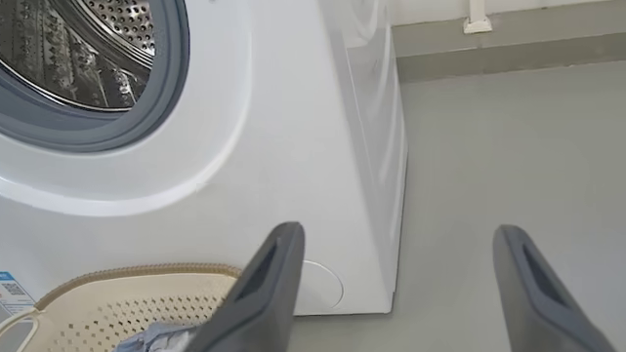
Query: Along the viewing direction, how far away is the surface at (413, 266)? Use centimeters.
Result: approximately 65.7 centimeters
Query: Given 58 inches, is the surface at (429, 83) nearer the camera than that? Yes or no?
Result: yes
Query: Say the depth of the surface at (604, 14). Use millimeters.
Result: approximately 1034 millimeters
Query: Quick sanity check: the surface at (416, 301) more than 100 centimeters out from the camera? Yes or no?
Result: no
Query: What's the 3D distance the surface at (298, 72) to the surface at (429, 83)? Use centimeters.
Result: approximately 76.6 centimeters
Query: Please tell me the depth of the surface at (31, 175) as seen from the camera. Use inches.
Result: approximately 22.9 inches
